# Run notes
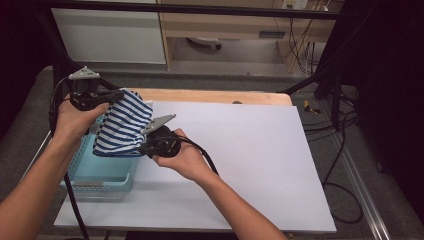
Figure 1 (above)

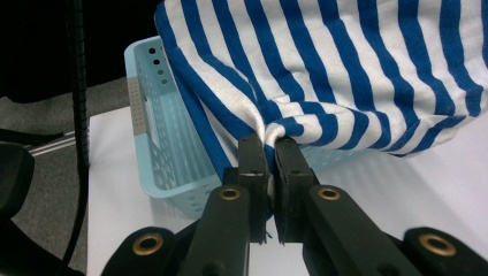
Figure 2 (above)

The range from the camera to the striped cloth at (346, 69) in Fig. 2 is 138 mm.
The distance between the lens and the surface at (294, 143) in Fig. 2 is 101 mm.
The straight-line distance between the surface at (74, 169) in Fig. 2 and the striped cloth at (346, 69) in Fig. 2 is 1278 mm.
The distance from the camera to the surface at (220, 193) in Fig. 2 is 72 mm.
